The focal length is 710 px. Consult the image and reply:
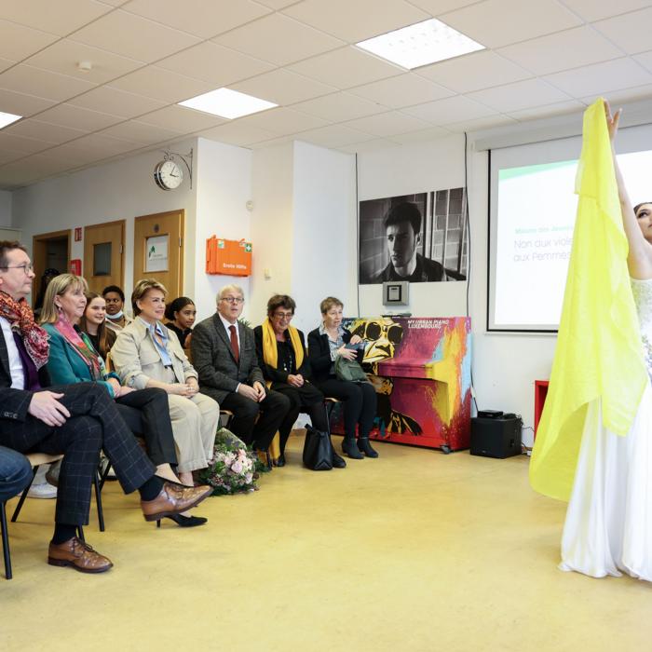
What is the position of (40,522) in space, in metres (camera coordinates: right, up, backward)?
(-1.44, -0.99, -3.58)

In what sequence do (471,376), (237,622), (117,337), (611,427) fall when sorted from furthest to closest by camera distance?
(471,376) → (117,337) → (611,427) → (237,622)

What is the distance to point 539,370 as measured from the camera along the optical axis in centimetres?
592

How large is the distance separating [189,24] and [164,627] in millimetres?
3279

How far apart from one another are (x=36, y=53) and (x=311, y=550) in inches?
142

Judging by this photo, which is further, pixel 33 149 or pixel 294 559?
pixel 33 149

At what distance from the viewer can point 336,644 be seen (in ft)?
7.30

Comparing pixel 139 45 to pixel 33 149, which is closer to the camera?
pixel 139 45

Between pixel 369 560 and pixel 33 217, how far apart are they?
736 centimetres

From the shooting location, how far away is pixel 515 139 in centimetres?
598

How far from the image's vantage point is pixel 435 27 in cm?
425

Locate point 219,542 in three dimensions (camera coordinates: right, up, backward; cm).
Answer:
(-49, -100, -329)

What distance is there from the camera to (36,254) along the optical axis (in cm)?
884

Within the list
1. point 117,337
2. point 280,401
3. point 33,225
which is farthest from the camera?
point 33,225

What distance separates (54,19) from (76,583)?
3124 millimetres

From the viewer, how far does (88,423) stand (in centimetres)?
288

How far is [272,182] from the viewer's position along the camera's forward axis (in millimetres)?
6820

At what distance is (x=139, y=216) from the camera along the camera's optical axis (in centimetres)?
725

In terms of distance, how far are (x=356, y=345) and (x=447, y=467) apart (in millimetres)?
1236

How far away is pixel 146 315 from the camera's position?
4.18 metres

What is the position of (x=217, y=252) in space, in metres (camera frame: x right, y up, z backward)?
(-1.01, 0.68, -6.60)

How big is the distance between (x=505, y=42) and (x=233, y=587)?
3488mm
